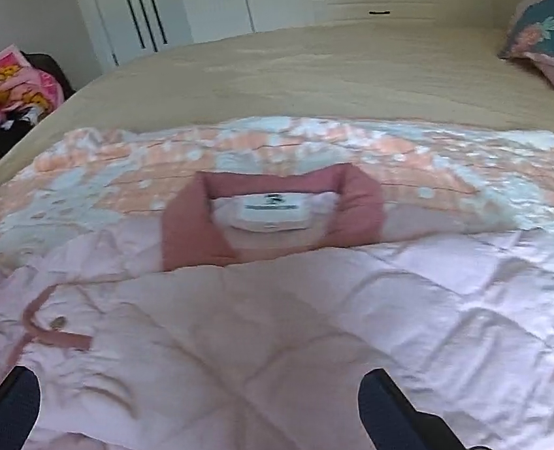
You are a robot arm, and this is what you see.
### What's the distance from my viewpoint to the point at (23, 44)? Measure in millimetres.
Roughly 2047 mm from the viewpoint.

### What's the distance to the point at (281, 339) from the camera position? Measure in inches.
Depth: 9.7 in.

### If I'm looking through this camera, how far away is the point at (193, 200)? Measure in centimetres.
Maybe 43.1 cm.

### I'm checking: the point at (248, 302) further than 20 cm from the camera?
Yes.

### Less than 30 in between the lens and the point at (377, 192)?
Yes.

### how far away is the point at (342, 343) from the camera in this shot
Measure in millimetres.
Somewhere near 243 mm.

